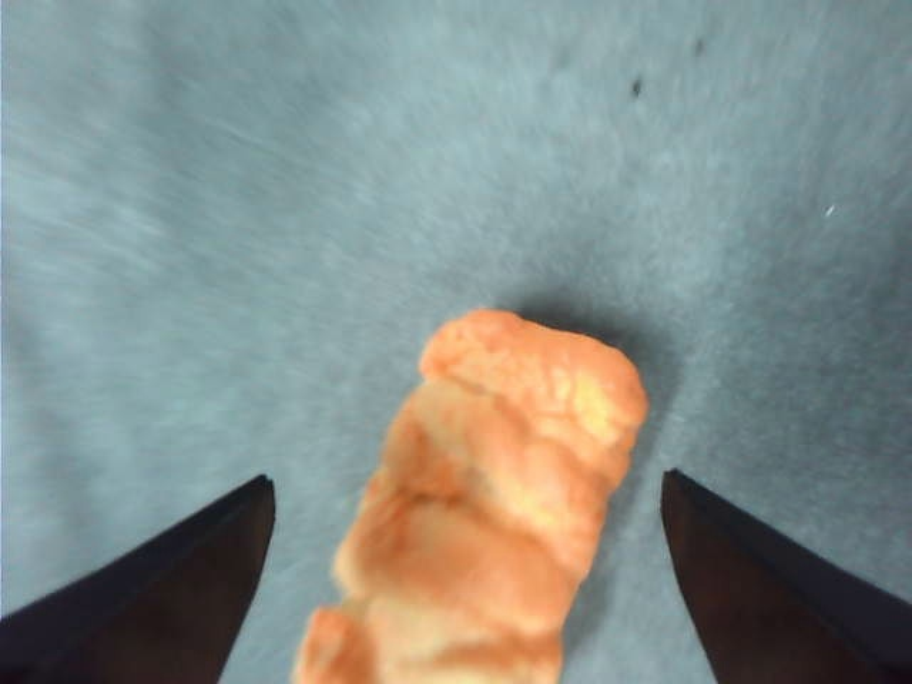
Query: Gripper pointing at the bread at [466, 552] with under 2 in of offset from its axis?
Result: yes
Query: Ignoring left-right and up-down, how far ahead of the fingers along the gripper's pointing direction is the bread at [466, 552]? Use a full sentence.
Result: In the pointing direction, the distance still to close between the jaws and the bread at [466, 552] is 0.9 cm.
